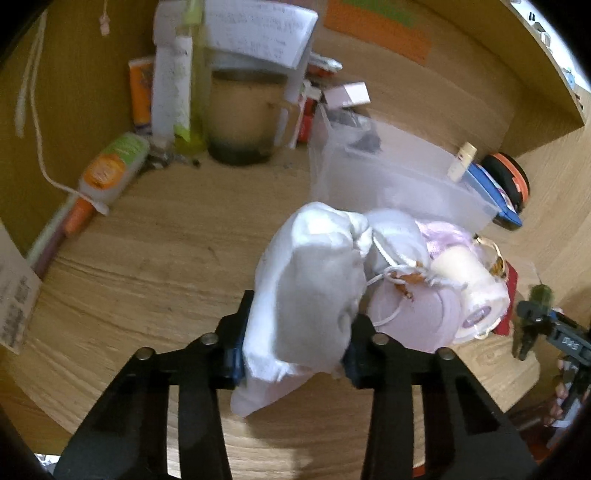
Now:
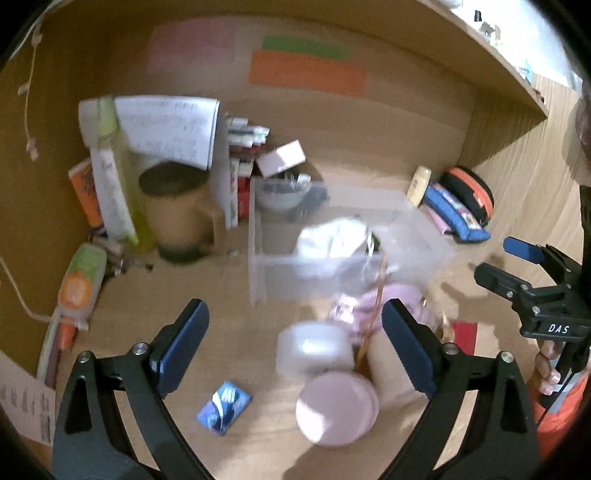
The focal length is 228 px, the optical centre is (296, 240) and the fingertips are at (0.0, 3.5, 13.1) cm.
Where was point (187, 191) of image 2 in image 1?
[265, 84]
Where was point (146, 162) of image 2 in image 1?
[219, 62]
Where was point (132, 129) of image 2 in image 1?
[216, 25]
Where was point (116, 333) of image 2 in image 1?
[142, 222]
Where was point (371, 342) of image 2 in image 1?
[441, 260]
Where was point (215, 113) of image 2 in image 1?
[313, 21]
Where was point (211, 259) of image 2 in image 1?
[266, 167]
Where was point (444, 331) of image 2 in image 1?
[501, 263]
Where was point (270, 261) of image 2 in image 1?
[347, 149]
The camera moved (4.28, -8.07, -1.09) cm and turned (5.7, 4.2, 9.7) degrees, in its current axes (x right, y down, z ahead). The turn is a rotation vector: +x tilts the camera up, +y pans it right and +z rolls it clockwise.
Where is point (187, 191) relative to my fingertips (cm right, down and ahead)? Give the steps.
Same point in image 1: (265, 84)
Lens distortion: too large to triangulate
Depth by eye ≈ 21.3 cm
Right of the camera ≈ -11.4 cm
Down from the camera ≈ -5.1 cm
From the fingertips = (right, down, depth) - fingertips = (-11.4, -5.1, 21.3) - (0.0, 3.5, 13.1) = (-11.4, -8.6, 8.2) cm
If I closed now, would that point be between the fingertips? no
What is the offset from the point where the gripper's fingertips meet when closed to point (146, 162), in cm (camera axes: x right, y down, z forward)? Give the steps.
Same point in image 1: (219, 62)
Lens distortion: too large to triangulate
Depth by eye ≈ 23.4 cm
Right of the camera ≈ -19.5 cm
Down from the camera ≈ -10.1 cm
From the fingertips = (right, down, depth) - fingertips = (-19.5, -10.1, 23.4) - (0.0, 3.5, 13.1) = (-19.5, -13.6, 10.3) cm
If I closed now, would that point be between the fingertips? no
